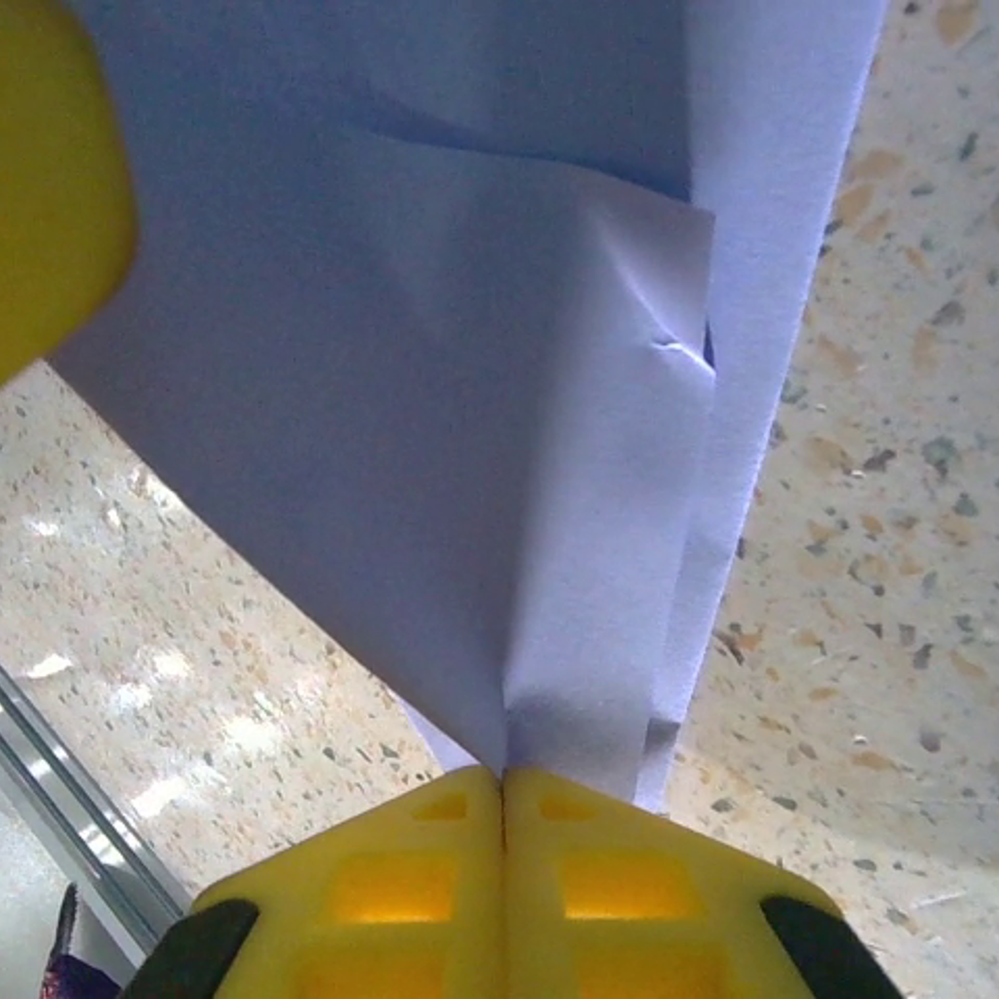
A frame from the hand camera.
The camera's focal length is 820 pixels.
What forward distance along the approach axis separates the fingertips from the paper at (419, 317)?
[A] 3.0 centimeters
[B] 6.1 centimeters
[A]

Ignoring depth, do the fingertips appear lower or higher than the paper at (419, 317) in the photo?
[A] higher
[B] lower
[B]

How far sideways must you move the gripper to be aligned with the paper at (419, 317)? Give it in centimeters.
left: 1.1 centimeters

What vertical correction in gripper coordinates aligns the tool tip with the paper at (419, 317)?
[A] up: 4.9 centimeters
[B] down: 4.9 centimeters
[A]

